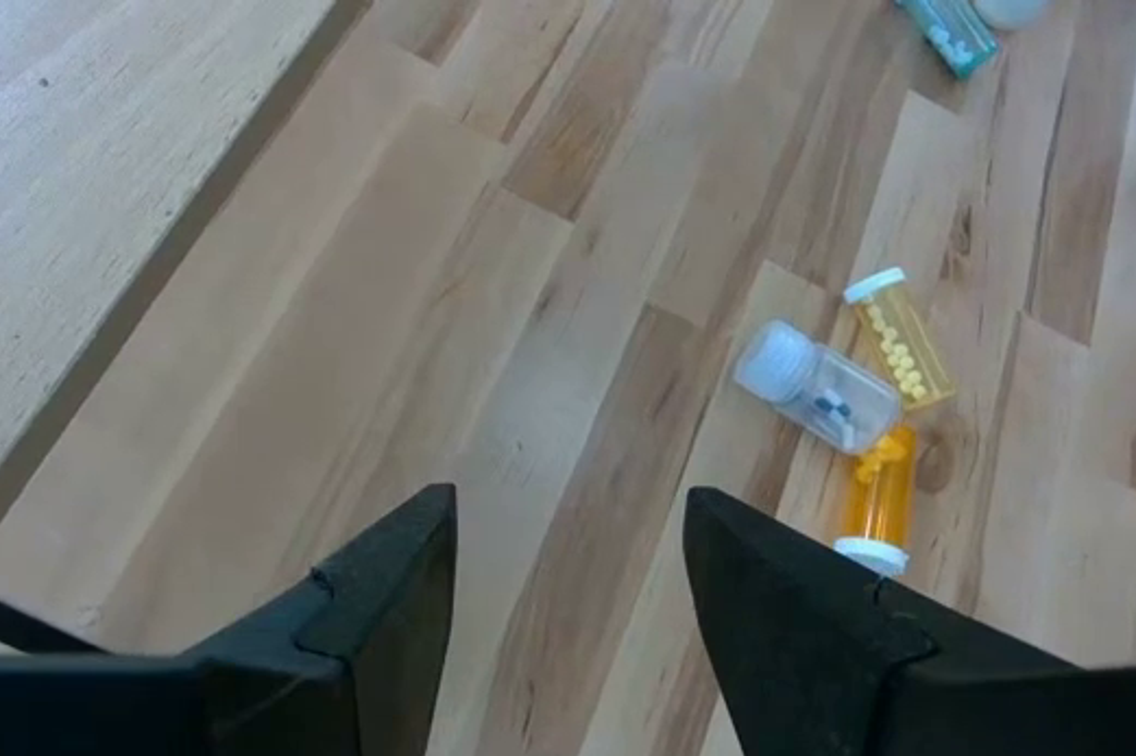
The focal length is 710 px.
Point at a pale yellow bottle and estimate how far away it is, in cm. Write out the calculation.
Position in the image: (899, 345)
Endpoints: (868, 274), (926, 409)
Size in pixels = √((926 − 868)² + (409 − 274)²) = 147 px
Actual size ≈ 6.7 cm
Depth = focal length × actual size / size in pixels = 710 × 6.7 / 147 = 32.4 cm
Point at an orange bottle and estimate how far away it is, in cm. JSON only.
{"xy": [873, 491], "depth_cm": 30.1}
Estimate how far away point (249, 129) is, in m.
0.15
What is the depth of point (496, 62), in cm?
34.1
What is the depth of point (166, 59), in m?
0.15
